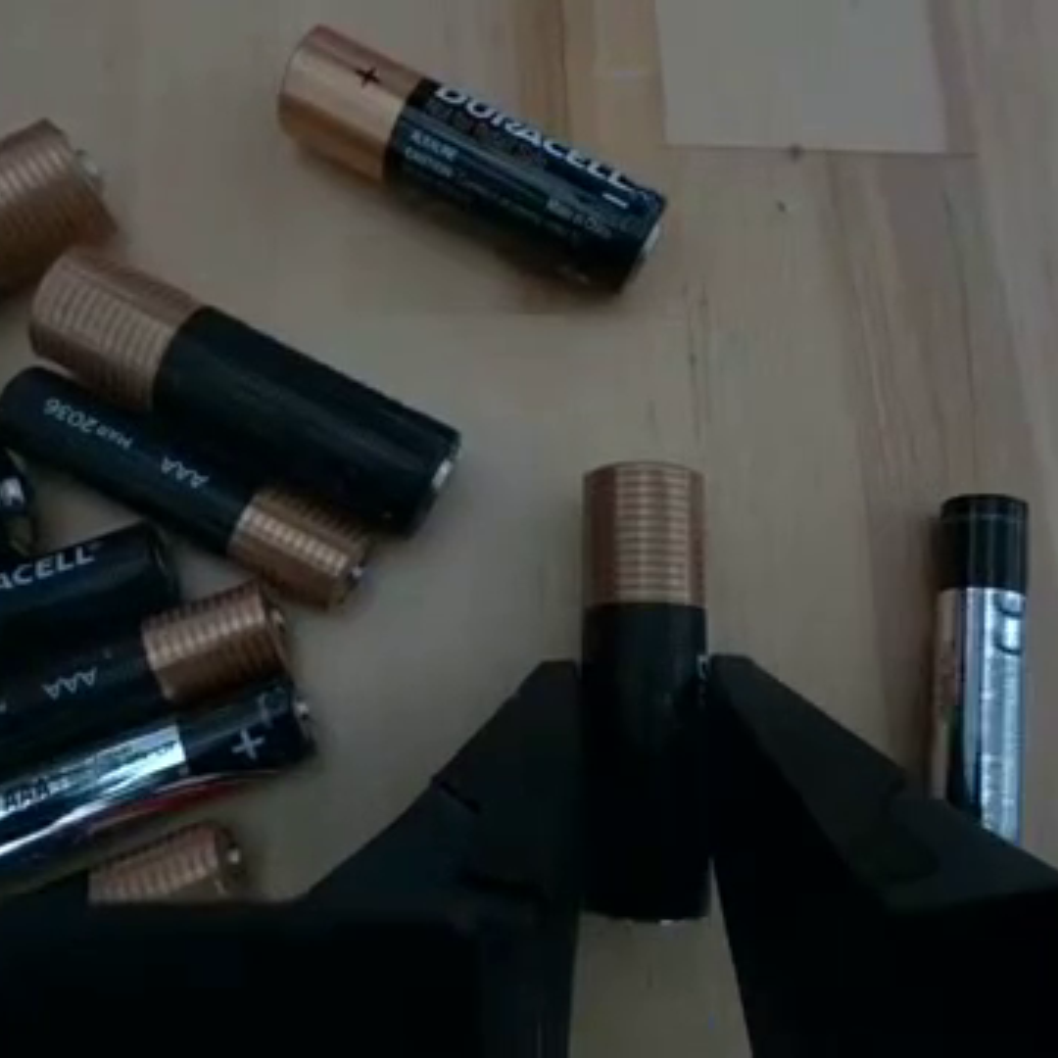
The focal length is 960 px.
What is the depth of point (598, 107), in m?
0.132
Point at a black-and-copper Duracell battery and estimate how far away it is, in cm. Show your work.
Location: (321, 439)
Edge pixels: (37, 293), (435, 495)
Apparent size = √((435 − 37)² + (495 − 293)²) = 446 px
Real size ≈ 4.9 cm
Depth = focal length × real size ÷ apparent size = 960 × 4.9 ÷ 446 = 10.5 cm
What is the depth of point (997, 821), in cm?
11.0
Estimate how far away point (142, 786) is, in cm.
9.8
